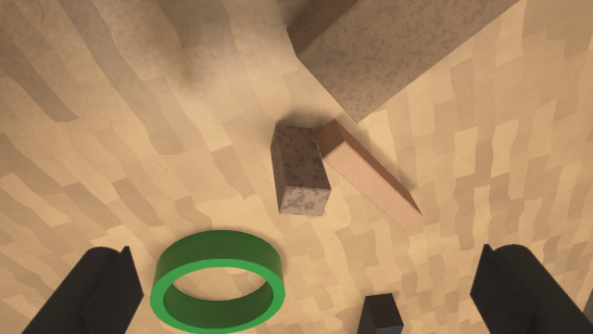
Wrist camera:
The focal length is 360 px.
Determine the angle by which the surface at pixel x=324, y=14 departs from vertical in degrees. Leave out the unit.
0

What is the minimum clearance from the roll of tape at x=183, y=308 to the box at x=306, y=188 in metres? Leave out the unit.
0.072

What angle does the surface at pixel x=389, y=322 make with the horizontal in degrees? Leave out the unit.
89

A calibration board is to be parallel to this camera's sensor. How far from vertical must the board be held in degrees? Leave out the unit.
51

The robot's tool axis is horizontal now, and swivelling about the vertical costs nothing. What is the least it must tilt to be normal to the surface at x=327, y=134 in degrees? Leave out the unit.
0

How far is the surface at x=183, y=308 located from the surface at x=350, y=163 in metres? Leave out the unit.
0.178

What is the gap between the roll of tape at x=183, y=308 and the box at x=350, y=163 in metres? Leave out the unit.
0.083

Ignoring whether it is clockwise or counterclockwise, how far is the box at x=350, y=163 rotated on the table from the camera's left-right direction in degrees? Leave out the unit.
48

